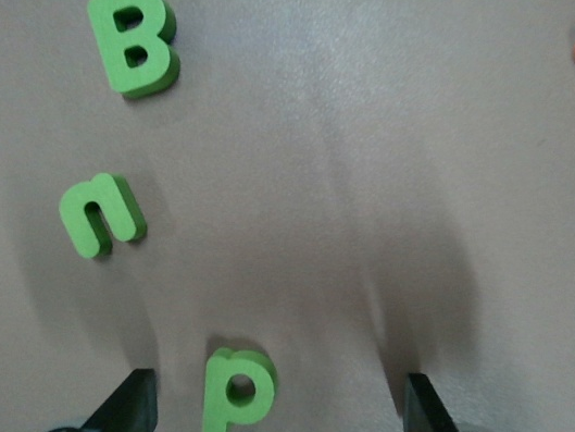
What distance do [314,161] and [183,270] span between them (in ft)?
0.196

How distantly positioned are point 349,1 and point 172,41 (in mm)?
60

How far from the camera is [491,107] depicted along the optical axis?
0.133 metres

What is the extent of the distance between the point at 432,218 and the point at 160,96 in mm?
100

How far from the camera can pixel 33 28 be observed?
14.9 cm

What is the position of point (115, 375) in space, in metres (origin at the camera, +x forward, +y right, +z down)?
(0.156, -0.064, 0.059)

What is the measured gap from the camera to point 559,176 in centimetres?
13.2

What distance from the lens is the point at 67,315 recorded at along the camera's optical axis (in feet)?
0.513

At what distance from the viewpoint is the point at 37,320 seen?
158 mm

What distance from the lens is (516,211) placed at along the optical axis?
0.442 ft

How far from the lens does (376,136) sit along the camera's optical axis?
0.454 feet

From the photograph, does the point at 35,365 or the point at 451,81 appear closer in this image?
the point at 451,81

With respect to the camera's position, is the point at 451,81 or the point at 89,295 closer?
the point at 451,81

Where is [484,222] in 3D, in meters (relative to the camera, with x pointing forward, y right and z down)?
(0.136, 0.065, 0.002)

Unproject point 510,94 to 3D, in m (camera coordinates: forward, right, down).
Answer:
(0.132, 0.071, -0.039)

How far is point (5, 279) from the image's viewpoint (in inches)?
6.22

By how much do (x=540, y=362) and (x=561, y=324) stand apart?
0.015 meters

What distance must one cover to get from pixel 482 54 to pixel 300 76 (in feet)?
0.191

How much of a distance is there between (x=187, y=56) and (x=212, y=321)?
0.299 ft

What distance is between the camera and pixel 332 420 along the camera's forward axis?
0.148m
